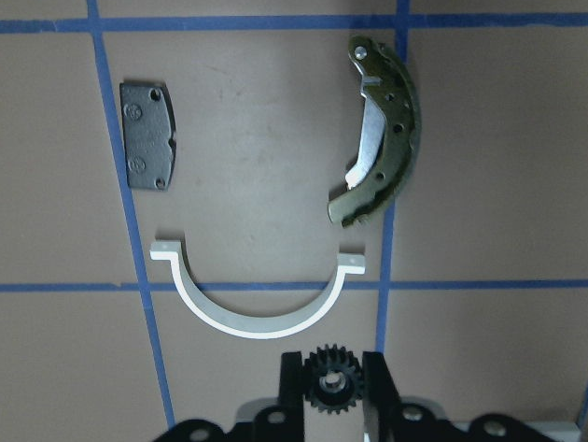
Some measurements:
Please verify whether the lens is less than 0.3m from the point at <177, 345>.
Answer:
No
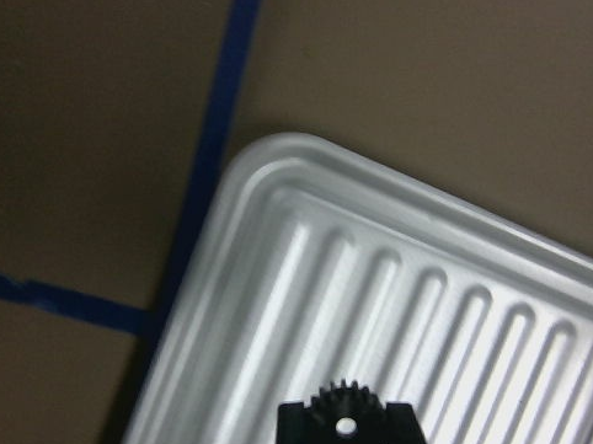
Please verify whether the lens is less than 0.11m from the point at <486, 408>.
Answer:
No
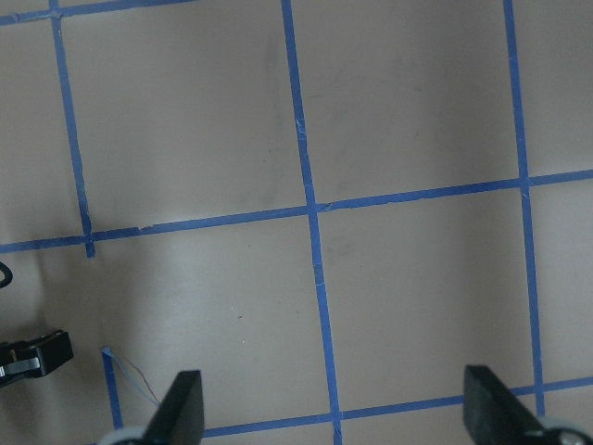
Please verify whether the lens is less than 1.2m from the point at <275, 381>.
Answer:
Yes
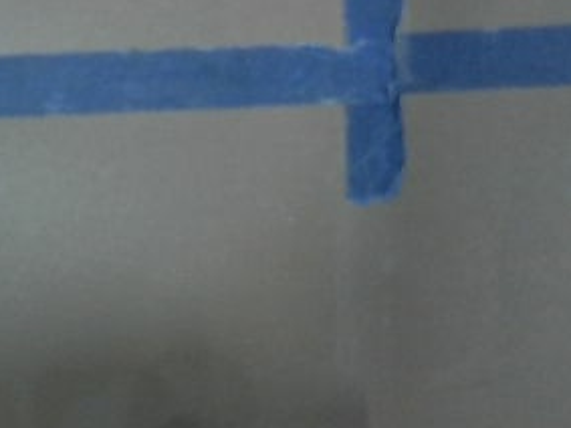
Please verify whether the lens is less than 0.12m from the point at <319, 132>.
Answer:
No
